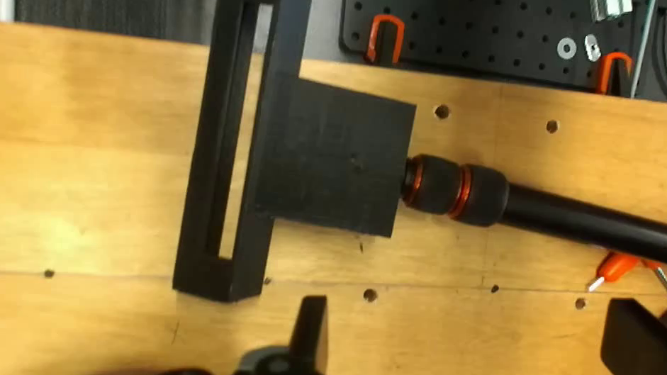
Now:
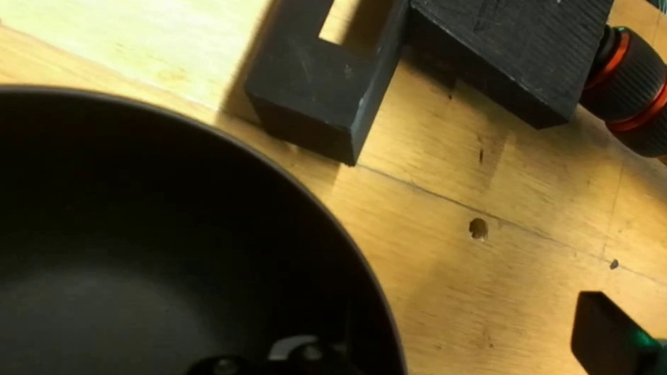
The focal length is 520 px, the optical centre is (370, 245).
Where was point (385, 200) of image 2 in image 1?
[296, 298]
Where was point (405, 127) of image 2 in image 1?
[298, 248]
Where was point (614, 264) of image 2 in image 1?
[494, 289]
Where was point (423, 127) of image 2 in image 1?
[313, 244]
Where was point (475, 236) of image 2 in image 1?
[370, 300]
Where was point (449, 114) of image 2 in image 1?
[330, 229]
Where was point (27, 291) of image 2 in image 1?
out of view
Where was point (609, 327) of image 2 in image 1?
on the gripper
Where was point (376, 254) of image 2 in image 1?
hidden
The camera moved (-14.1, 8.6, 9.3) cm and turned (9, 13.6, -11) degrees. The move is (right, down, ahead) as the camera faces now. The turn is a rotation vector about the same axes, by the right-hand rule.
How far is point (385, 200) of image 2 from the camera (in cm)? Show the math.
In image 1: (296, 298)
Lens distortion: small
Without the rotation = (296, 298) rotated by (-9, -13.6, 11) degrees = (141, 360)
Disparity in x = 141 - 385 = -244 px
Pixels from centre = 141 - 370 = -229 px
Depth = (focal length * move right - pixels from centre * move ahead) / disparity = (520 * (-14.1) - (-229) * 9.3) / (-244) = (-7332 - (-2129.7)) / (-244) = -5202.3 / (-244) = 21.3 cm
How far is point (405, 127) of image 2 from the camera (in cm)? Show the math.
In image 1: (298, 248)
Lens distortion: small
Without the rotation = (298, 248) rotated by (-9, -13.6, 11) degrees = (157, 306)
Disparity in x = 157 - 405 = -248 px
Pixels from centre = 157 - 370 = -213 px
Depth = (focal length * move right - pixels from centre * move ahead) / disparity = (520 * (-14.1) - (-213) * 9.3) / (-248) = (-7332 - (-1980.9)) / (-248) = -5351.1 / (-248) = 21.6 cm
